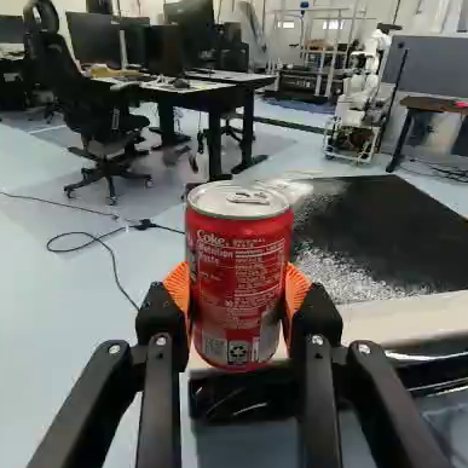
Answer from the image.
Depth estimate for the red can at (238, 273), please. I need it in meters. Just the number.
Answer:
0.142
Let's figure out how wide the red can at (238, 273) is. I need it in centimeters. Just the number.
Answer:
4.9
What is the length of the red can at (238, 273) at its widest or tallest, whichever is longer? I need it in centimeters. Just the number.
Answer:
10.7
